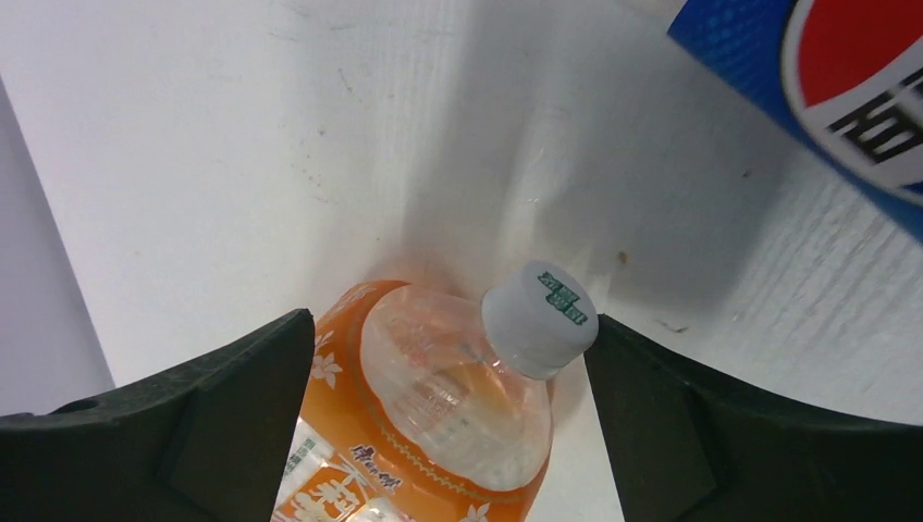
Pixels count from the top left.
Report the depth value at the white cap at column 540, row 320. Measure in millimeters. In this image, the depth of the white cap at column 540, row 320 is roughly 117 mm.
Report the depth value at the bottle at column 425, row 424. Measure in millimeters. In this image, the depth of the bottle at column 425, row 424 is roughly 141 mm.
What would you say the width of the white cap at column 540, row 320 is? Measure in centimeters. The white cap at column 540, row 320 has a width of 2.9 cm.
